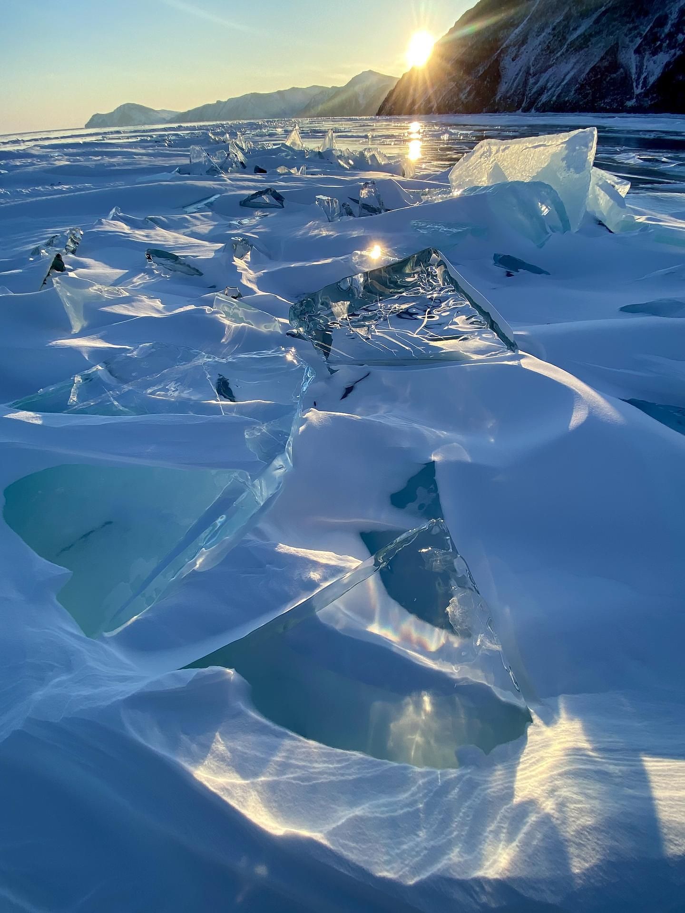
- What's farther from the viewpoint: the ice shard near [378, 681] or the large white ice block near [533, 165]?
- The large white ice block is farther.
